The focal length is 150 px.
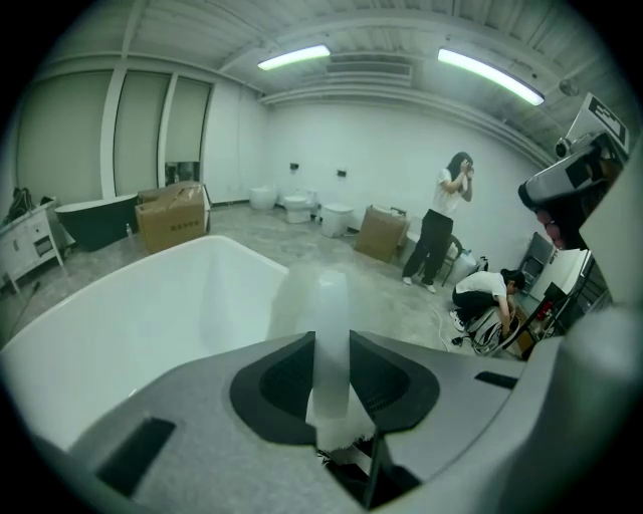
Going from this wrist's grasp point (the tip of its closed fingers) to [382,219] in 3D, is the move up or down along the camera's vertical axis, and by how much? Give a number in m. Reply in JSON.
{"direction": "up", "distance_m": 0.550}

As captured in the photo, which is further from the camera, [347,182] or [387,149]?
[347,182]

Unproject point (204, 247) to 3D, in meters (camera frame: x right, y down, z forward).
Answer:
(-0.533, -0.045, 0.569)

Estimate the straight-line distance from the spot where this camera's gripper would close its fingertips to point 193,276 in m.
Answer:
0.72

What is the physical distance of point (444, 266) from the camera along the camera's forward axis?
1.98 meters

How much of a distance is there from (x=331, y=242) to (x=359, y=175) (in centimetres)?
136.4

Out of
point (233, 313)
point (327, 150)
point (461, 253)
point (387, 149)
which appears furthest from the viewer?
point (327, 150)

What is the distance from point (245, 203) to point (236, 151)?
1.23m

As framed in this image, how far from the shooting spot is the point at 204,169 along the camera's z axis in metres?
2.28

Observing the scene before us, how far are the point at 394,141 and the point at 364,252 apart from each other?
1949mm

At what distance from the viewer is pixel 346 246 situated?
2231mm

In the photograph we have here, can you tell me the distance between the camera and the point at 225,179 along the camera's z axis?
2.73 m

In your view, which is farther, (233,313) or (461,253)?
(461,253)

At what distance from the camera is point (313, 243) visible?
82.93 inches

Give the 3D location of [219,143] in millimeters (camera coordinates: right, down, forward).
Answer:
(-2115, -2304, 2248)

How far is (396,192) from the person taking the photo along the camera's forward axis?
2.31 meters

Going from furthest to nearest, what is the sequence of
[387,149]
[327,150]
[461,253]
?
[327,150] > [387,149] > [461,253]

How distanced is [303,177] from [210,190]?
2001 millimetres

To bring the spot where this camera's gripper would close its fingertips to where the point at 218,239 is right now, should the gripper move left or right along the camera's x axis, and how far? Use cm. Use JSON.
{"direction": "left", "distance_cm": 49.0}

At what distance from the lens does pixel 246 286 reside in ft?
1.81

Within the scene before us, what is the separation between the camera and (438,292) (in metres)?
1.61

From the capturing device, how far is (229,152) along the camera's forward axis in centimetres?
251.4

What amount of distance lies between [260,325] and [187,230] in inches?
67.03

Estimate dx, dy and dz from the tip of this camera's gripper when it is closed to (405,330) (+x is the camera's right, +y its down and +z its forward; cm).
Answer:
(62.1, 52.2, 93.6)

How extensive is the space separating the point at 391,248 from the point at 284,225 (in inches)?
67.83

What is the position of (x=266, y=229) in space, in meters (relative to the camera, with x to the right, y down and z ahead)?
(-0.888, -0.432, 2.206)

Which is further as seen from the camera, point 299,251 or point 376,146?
point 376,146
